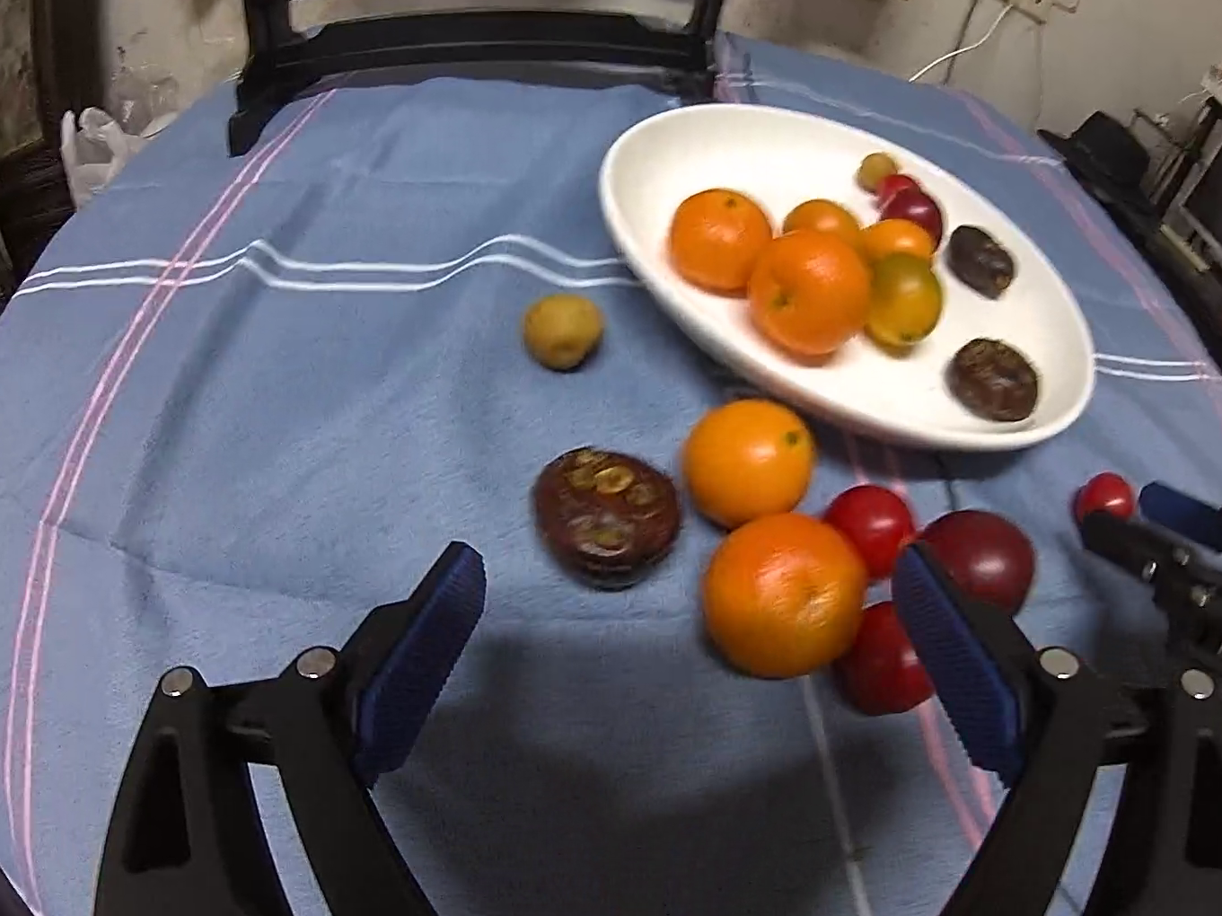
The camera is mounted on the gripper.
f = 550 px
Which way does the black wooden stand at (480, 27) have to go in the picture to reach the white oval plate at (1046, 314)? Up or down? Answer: down
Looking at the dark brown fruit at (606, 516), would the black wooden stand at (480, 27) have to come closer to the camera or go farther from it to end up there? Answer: closer
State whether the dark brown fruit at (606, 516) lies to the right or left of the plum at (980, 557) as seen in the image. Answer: left
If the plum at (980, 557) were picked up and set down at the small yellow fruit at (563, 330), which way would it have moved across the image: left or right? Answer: left
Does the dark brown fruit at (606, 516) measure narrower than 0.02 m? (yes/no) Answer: no
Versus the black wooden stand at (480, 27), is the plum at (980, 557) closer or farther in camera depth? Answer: closer
